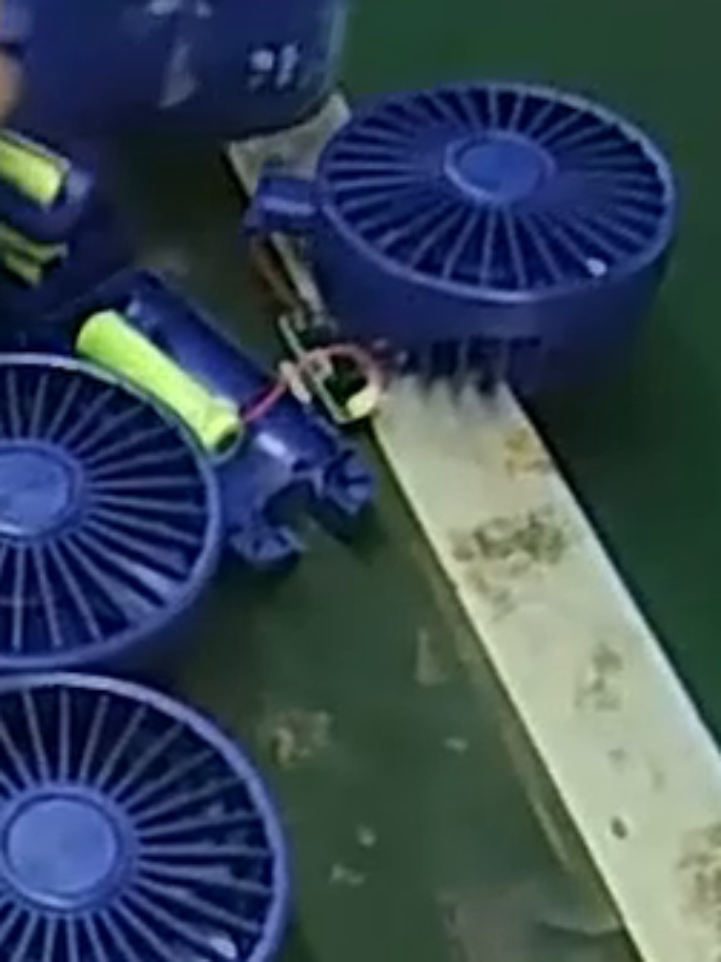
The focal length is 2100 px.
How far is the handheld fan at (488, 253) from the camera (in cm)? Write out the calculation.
Edges: (246, 217), (676, 217)
Physical size ≈ 11.1 cm
Size in the image = 676 - 246 = 430 px
Depth = focal length * physical size / size in the image = 2100 * 11.1 / 430 = 54.2 cm
